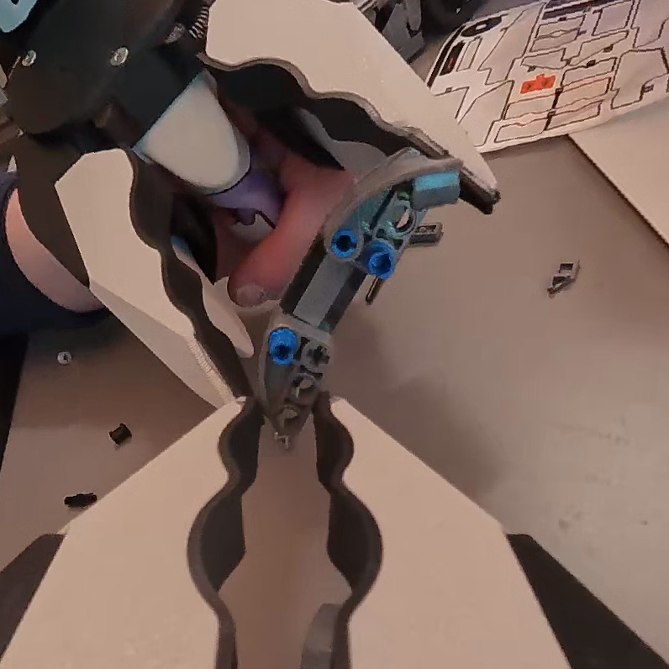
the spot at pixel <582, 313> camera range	266 millimetres
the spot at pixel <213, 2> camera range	205 millimetres
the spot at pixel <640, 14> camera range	390 millimetres
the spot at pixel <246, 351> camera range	215 millimetres
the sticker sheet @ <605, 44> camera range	384 millimetres
